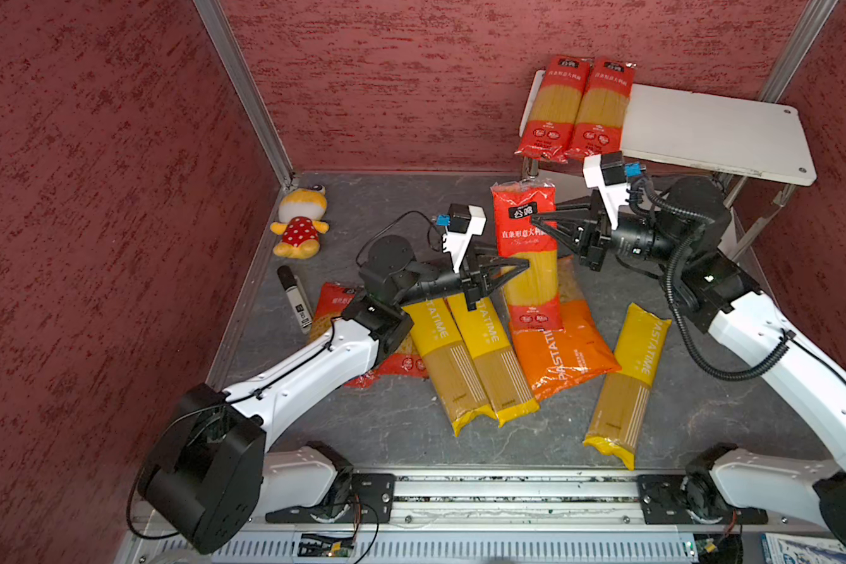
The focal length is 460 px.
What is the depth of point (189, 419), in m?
0.42
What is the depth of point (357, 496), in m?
0.75
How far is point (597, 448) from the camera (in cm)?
80.0
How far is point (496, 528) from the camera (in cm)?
74.1
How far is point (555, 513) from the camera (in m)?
0.74
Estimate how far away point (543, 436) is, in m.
0.82
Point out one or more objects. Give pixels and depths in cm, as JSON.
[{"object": "white two-tier metal shelf", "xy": [723, 138], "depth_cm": 132.7}, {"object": "aluminium base rail", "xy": [460, 519], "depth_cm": 74.2}, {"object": "orange macaroni bag", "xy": [576, 351], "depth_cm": 88.3}, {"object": "yellow plush toy red dress", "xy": [301, 225], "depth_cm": 104.4}, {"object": "red macaroni bag", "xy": [405, 361], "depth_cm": 87.0}, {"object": "blue white box", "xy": [784, 554], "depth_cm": 70.1}]
